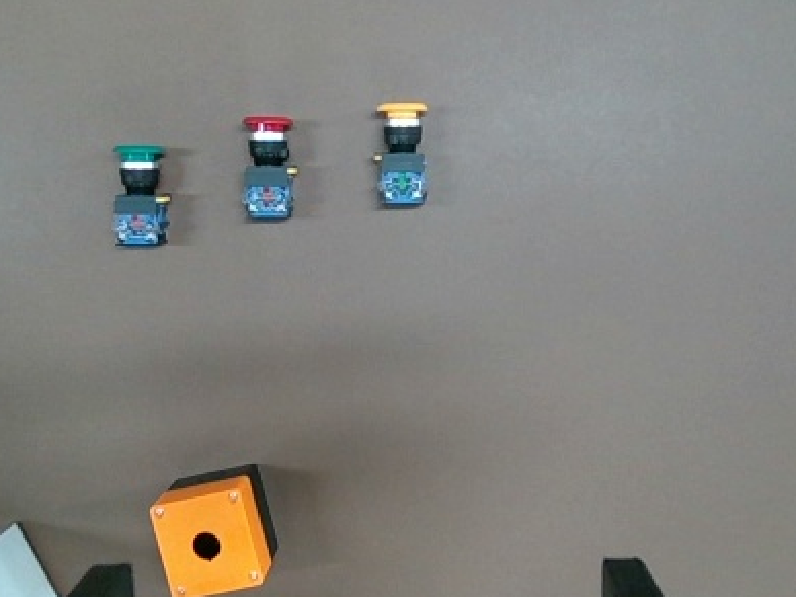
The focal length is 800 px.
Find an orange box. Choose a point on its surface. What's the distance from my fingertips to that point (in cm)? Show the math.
Where the fingertips would meet: pixel (368, 575), depth ≈ 16.4 cm
Orange box: pixel (214, 528), depth ≈ 60.0 cm
Ahead = object depth − fingertip depth = 60.0 − 16.4 = 43.6 cm
Right of the fingertips ≈ -14.6 cm
Down from the fingertips ≈ 12.4 cm
Distance = √(ahead² + right² + down²) = √(43.6² + (-14.6)² + 12.4²) = 47.6 cm
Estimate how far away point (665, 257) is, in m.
0.64
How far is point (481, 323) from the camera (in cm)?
64.5
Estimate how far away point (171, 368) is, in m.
0.65
